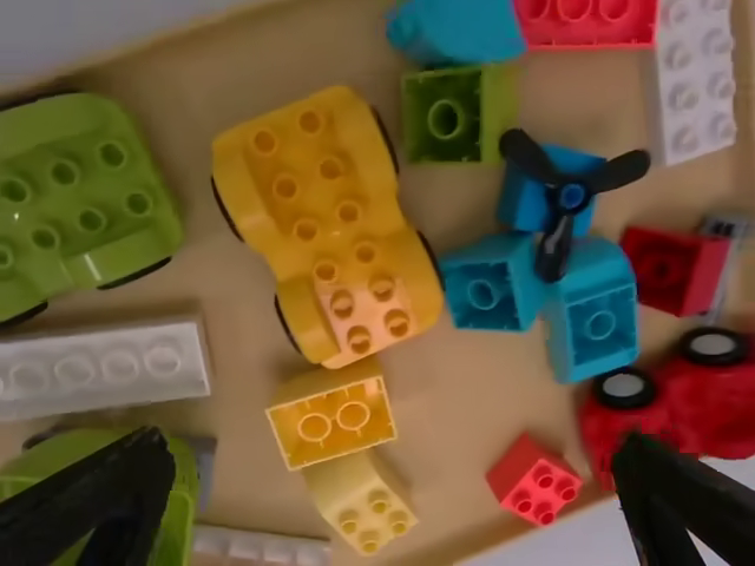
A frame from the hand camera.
Q: how far are the fingertips from the orange-yellow brick at (333, 416) (cm)?

9.6 cm

Check whether the pale yellow brick at (360, 501) lies right of the TCP. Write 1 for yes and 0 for no.

0

How far should the fingers shift up or down, in the wrist frame, to be in line with the black propeller (cm)?

up: 2.9 cm

What up/down adjustment of the end effector, in its own frame, centers it on the pale yellow brick at (360, 501) (cm)?

down: 10.6 cm

Tool tip moves 5.9 cm along its heading. Still short of the black propeller afterwards? Write 1 for yes and 0 for no.

1

Is the pale yellow brick at (360, 501) still farther away than 20 cm along the line the tool tip is pointing? Write 1 for yes and 0 for no.

0

